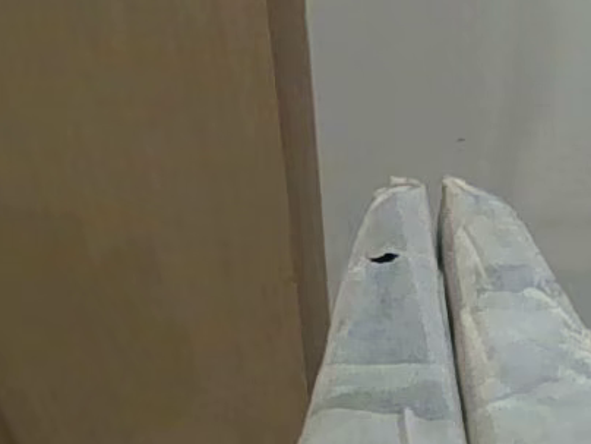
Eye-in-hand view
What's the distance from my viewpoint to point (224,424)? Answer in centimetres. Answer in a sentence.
I'd estimate 58.0 cm.
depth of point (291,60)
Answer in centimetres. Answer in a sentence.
I'd estimate 42.2 cm.
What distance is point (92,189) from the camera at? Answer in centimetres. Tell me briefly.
Looks like 45.7 cm.
